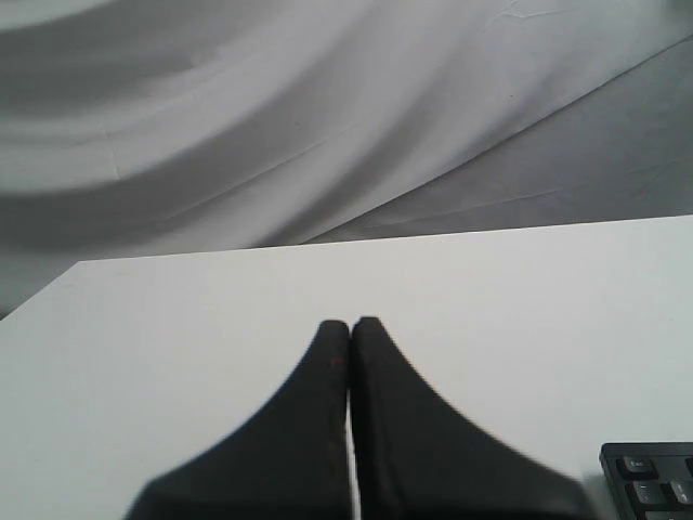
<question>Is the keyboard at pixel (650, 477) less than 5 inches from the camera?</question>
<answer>no</answer>
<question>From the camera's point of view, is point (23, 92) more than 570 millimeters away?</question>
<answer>yes</answer>
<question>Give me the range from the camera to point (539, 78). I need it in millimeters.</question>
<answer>1046 millimeters</answer>
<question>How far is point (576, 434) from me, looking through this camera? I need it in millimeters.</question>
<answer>335 millimeters</answer>
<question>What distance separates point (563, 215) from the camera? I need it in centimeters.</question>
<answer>116.8 centimeters</answer>
